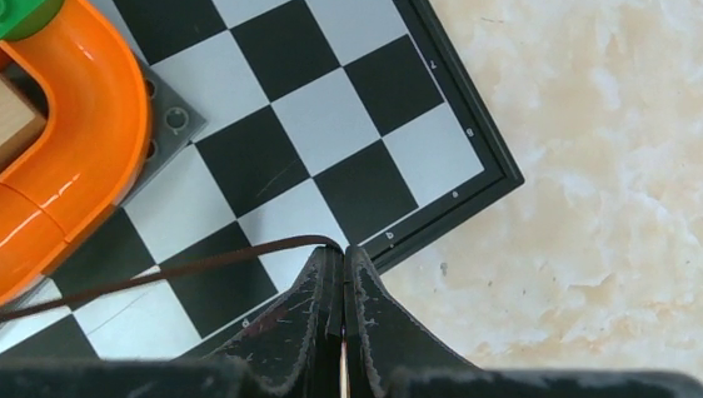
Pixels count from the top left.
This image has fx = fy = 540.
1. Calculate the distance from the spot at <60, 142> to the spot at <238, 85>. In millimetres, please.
71 millimetres
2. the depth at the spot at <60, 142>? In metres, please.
0.184 metres
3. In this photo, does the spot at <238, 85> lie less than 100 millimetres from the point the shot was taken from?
no
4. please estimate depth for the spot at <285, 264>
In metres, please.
0.226 metres
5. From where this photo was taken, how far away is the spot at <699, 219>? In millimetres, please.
299 millimetres
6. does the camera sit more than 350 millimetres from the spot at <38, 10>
no
